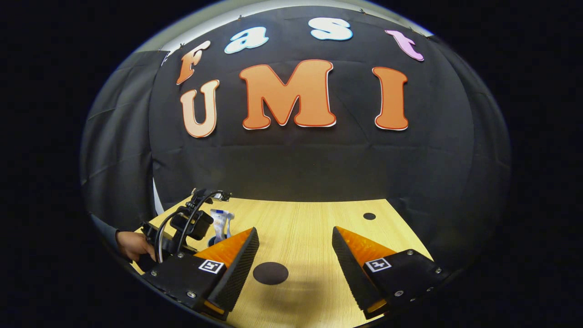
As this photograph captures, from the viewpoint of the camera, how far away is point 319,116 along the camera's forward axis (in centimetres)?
48.2

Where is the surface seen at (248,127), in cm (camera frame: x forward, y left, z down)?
(55.0, 17.8, -18.8)

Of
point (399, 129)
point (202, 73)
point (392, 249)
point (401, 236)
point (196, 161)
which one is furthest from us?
point (196, 161)

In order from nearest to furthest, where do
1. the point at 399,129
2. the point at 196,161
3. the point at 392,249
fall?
the point at 392,249
the point at 399,129
the point at 196,161

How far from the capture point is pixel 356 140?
0.491 meters

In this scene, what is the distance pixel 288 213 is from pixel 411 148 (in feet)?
1.984

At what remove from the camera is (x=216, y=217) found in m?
0.314

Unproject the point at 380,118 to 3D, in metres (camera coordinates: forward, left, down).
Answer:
(0.437, -0.322, -0.207)

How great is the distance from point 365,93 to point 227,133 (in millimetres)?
586

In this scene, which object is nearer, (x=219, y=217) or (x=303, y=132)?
(x=219, y=217)

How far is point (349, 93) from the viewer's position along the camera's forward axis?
0.426m

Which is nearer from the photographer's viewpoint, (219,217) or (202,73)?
(219,217)

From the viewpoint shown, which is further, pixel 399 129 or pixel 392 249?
pixel 399 129

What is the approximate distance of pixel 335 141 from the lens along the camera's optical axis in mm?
510

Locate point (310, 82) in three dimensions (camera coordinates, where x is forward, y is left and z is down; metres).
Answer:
(0.433, -0.064, -0.348)

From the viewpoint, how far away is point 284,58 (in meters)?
0.410

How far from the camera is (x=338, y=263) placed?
29.0cm

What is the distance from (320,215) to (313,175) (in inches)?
7.31

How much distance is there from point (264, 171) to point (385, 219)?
54.4 centimetres

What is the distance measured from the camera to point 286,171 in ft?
1.975

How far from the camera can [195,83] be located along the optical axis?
1.658 ft

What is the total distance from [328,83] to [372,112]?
200 millimetres

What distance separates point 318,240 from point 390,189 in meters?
0.410
